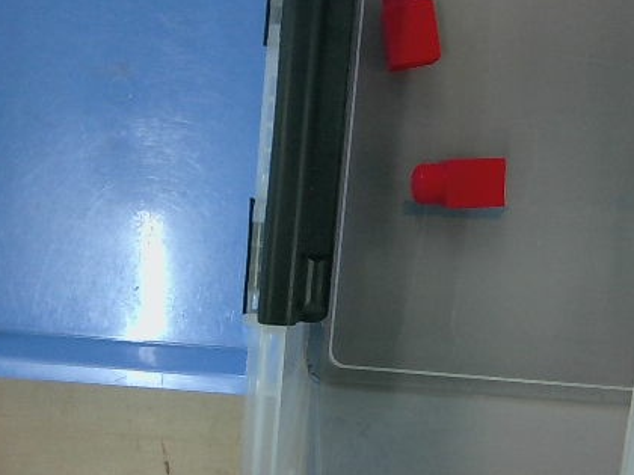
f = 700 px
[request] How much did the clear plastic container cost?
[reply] The photo can't tell us what the container cost.
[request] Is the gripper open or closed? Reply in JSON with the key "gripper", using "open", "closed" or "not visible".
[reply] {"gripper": "not visible"}
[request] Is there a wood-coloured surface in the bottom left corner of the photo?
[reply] Yes, there is.
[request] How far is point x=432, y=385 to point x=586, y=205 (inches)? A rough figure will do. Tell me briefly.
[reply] Looks like 6 inches.
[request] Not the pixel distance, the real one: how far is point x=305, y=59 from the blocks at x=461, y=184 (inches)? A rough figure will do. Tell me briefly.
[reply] Somewhere around 7 inches.
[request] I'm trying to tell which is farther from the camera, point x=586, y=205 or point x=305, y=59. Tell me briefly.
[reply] point x=586, y=205
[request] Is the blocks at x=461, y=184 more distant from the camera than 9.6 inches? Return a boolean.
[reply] true
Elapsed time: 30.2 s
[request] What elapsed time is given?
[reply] The elapsed time given is 30.2 s.
